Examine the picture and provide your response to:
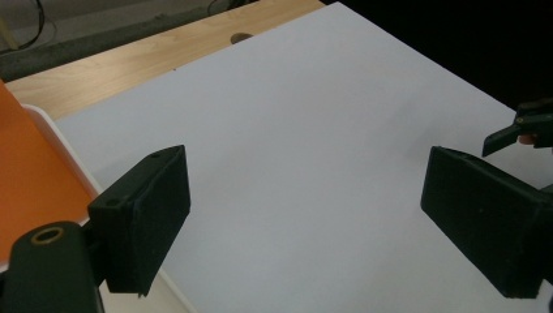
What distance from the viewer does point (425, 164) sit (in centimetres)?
36.9

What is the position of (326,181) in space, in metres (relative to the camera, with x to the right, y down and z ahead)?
(0.057, 0.029, 0.321)

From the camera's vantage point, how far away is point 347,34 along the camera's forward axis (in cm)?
51.3

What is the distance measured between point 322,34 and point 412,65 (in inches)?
6.67

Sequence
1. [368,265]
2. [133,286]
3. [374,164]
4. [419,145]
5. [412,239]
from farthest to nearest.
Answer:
[419,145] → [374,164] → [412,239] → [368,265] → [133,286]

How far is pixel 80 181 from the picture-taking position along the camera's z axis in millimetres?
222

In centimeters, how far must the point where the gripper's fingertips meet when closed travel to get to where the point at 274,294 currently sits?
17.5

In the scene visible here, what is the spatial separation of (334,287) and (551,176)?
0.38 meters

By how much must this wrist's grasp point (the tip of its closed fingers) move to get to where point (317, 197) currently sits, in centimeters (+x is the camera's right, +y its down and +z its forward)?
(3.5, 4.2, 19.5)

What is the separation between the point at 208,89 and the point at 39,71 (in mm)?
1260

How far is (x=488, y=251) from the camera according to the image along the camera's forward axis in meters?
0.07

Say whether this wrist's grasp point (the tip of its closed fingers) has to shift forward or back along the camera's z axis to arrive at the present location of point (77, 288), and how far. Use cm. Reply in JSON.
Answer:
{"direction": "back", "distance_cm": 6.3}

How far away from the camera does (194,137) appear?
0.32m

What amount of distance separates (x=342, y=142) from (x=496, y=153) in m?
0.24

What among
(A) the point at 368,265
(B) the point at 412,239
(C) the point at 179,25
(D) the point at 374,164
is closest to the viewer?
(A) the point at 368,265

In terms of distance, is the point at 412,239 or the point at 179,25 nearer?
the point at 412,239

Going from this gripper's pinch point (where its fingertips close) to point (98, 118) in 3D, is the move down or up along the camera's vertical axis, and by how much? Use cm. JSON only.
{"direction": "up", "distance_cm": 4.4}

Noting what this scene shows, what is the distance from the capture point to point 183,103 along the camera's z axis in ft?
1.12

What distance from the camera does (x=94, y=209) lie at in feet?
0.20

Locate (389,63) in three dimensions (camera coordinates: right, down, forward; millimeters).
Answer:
(195, -162, 489)

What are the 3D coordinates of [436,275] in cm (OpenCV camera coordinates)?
(16.1, 12.0, 28.4)

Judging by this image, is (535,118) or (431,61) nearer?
(535,118)

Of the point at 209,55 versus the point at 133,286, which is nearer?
the point at 133,286

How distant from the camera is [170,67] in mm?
403

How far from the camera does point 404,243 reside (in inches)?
11.73

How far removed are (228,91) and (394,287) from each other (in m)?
0.29

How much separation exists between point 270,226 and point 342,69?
291 millimetres
